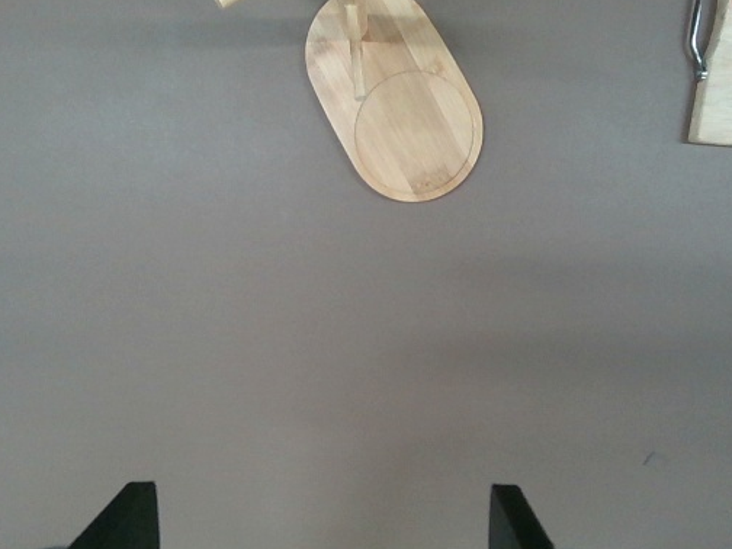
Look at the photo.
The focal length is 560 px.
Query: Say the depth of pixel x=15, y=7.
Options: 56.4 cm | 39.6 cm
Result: 56.4 cm
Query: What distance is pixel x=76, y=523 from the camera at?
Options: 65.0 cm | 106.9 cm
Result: 65.0 cm
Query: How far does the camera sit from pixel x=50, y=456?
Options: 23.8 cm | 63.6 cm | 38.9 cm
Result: 63.6 cm
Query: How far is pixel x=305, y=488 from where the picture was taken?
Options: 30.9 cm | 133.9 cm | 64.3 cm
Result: 64.3 cm
